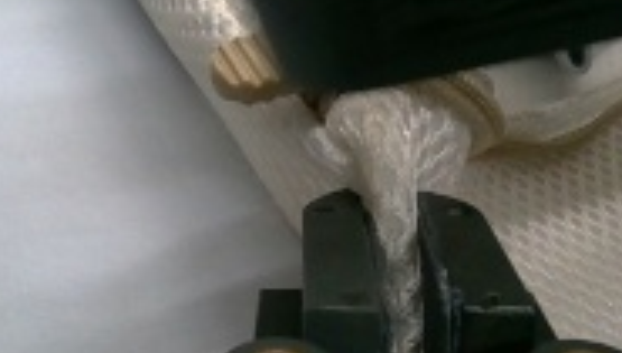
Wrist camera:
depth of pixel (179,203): 13.2 centimeters.
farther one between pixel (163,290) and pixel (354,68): Pixel (163,290).
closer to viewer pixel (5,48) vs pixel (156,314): Pixel (156,314).
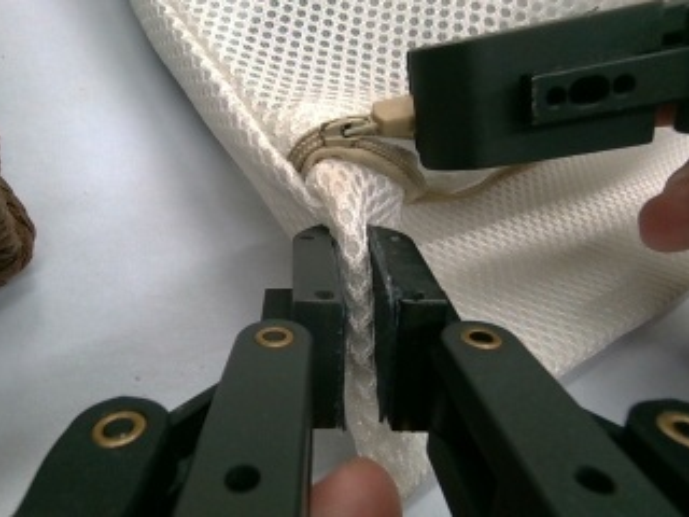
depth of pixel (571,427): 5.6 centimeters.
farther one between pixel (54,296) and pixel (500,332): Pixel (54,296).
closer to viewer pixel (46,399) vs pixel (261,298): Pixel (46,399).
